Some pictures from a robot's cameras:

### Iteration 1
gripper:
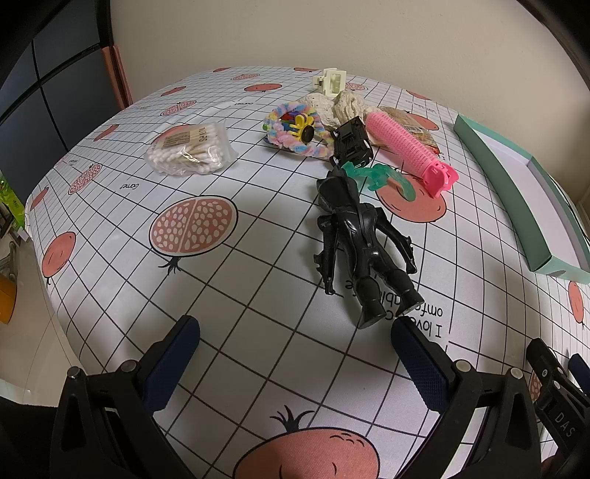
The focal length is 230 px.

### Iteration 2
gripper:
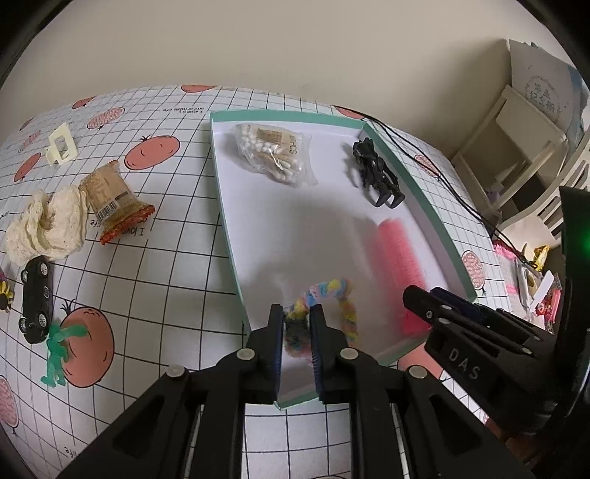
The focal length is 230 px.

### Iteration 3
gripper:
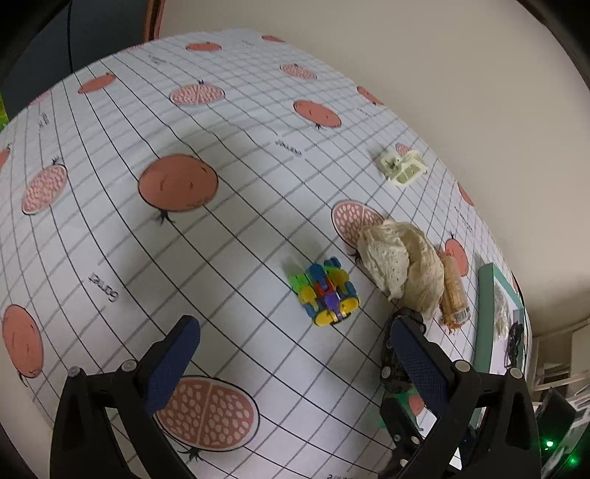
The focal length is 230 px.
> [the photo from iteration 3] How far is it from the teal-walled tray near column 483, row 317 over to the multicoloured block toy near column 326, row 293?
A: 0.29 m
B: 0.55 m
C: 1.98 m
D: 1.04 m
A: 0.29 m
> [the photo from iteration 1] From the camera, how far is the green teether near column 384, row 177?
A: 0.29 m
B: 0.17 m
B: 0.17 m

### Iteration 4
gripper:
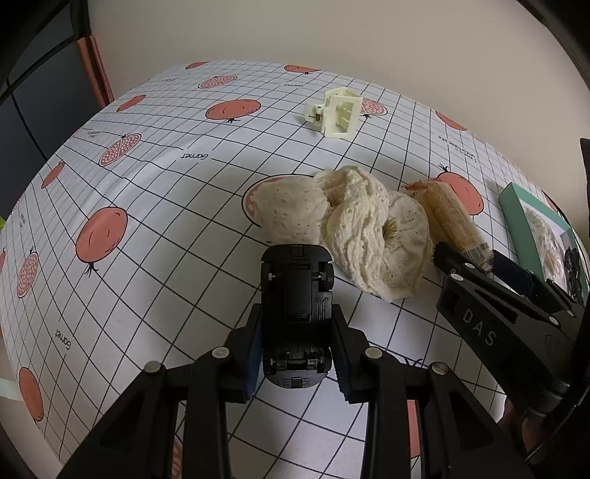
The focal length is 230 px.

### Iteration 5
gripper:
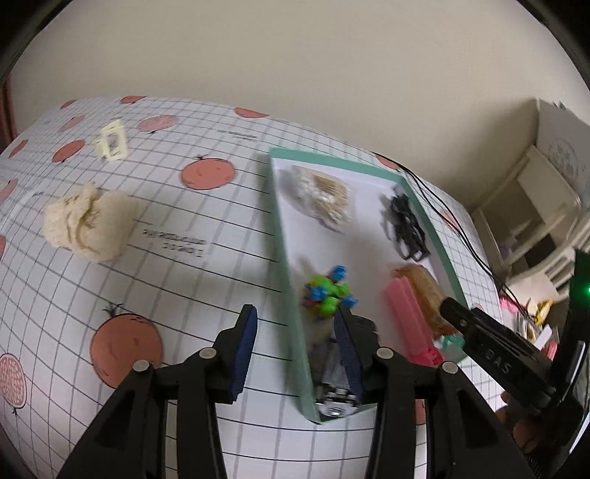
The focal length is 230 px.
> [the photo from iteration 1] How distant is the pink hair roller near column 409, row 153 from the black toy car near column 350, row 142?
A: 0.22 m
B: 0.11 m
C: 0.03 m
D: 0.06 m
D: 0.06 m
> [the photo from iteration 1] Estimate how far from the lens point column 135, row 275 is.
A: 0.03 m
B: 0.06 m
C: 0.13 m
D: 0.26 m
C: 0.13 m
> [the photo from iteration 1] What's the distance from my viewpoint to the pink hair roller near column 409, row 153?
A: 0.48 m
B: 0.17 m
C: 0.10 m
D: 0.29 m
B: 0.17 m
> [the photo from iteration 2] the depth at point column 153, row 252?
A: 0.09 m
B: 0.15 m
B: 0.15 m
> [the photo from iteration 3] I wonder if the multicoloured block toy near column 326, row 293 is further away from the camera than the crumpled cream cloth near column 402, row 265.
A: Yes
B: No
B: No
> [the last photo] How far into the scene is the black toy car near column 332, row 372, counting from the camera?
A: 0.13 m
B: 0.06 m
A: 0.13 m
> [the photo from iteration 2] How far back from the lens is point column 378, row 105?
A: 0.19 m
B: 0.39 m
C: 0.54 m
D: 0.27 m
B: 0.39 m
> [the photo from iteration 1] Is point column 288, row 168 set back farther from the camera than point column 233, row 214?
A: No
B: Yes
B: Yes
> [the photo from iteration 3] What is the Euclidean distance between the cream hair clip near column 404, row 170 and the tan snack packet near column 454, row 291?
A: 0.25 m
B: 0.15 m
B: 0.15 m
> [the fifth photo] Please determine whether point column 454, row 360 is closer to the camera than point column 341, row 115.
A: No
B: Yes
B: Yes
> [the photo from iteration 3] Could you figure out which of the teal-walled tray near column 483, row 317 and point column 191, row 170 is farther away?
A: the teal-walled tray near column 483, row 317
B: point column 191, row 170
A: the teal-walled tray near column 483, row 317
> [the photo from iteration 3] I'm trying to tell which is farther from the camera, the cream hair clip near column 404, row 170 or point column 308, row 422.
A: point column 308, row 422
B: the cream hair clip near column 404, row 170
B: the cream hair clip near column 404, row 170
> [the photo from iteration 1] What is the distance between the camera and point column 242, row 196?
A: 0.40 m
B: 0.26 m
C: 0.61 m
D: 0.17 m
D: 0.17 m
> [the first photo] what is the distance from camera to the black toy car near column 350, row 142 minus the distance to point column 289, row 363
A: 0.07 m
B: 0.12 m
A: 0.07 m
